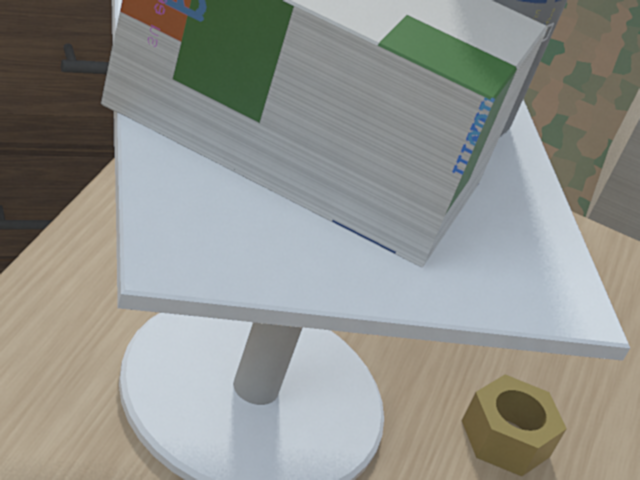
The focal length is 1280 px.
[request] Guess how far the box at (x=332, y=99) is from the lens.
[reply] around 41.1 cm
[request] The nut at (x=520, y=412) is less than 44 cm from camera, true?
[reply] no
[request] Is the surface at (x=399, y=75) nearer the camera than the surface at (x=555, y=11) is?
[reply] yes
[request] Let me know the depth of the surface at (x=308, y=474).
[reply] around 53.8 cm
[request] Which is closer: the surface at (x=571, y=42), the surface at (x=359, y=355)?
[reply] the surface at (x=359, y=355)
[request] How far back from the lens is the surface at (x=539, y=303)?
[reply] around 43.3 cm
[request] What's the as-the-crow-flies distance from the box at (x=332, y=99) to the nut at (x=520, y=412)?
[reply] around 24.6 cm
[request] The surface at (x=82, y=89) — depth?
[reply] around 117.4 cm
